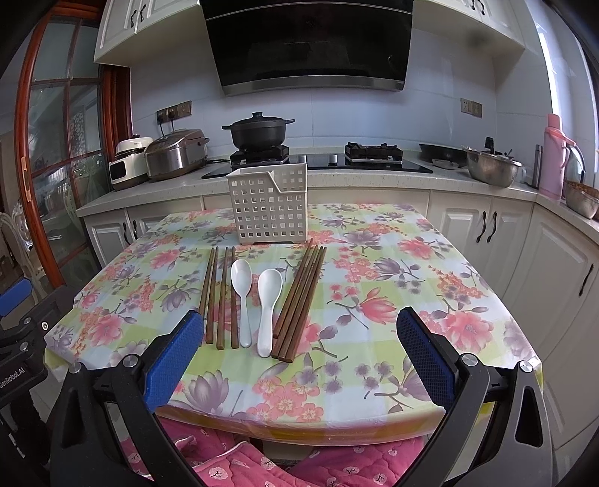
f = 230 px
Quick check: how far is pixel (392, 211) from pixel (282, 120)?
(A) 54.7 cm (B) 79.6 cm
(A) 54.7 cm
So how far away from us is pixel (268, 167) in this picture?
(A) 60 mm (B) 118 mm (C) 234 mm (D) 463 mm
(D) 463 mm
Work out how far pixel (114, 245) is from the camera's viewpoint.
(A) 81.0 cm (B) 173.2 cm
(A) 81.0 cm
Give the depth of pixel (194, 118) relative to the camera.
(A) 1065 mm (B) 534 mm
(A) 1065 mm
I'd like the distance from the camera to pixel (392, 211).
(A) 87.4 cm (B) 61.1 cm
(B) 61.1 cm
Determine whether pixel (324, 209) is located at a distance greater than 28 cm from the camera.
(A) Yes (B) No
(A) Yes
